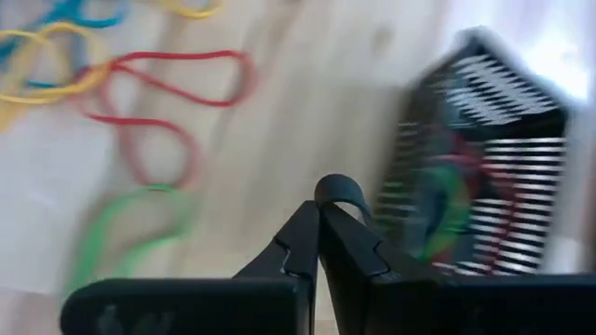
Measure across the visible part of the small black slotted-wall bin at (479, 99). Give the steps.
Actual size ≈ 10.8 cm
Edge pixels: (397, 130), (560, 177)
Size in pixels = √((560 - 397)² + (177 - 130)²) = 170 px
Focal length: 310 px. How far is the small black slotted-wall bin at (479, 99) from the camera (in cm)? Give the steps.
Depth = focal length · actual size / size in pixels = 310 · 10.8 / 170 = 19.7 cm
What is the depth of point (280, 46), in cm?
17.8
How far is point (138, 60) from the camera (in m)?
0.151
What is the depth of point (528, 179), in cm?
20.8
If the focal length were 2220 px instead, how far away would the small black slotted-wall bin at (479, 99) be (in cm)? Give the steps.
Depth = focal length · actual size / size in pixels = 2220 · 10.8 / 170 = 141.0 cm
